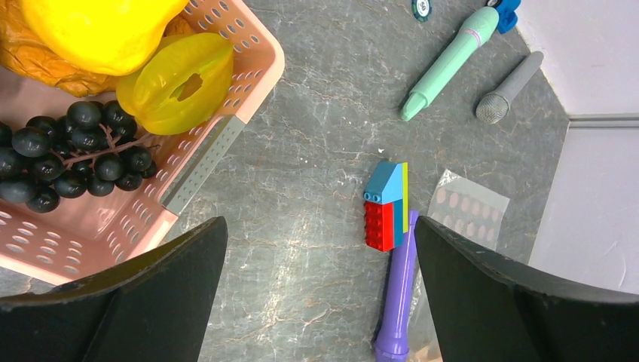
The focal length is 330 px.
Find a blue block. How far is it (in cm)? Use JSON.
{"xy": [384, 186], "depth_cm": 40.6}
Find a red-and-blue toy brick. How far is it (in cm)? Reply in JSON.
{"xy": [378, 213], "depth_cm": 41.2}
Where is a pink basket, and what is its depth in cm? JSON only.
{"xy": [62, 244], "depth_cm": 21.8}
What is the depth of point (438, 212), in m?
0.533
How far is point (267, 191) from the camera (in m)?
0.345
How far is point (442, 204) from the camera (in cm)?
53.8
